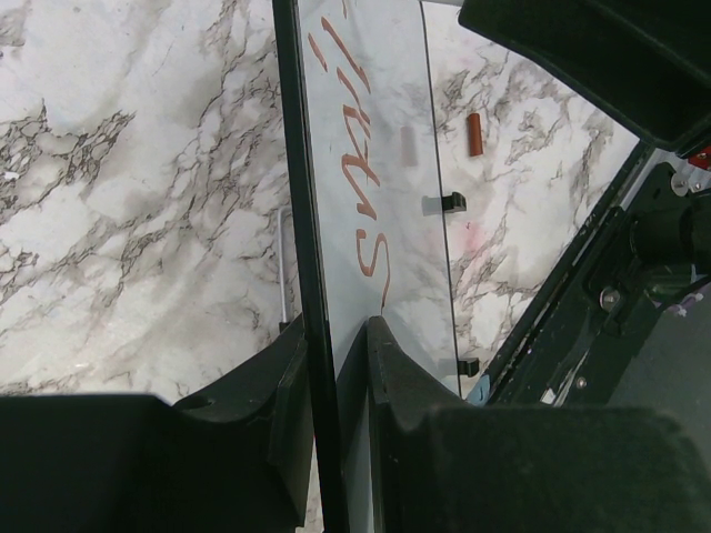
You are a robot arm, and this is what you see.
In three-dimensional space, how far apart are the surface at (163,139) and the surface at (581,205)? approximately 16.5 in
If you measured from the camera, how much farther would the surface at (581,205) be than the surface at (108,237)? approximately 6.2 in
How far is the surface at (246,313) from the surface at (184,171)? approximately 4.7 in
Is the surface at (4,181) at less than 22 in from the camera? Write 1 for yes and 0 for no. 1
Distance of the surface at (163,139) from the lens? approximately 13.0 in
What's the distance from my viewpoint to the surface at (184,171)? approximately 13.2 in
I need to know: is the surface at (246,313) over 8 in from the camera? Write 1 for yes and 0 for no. 1
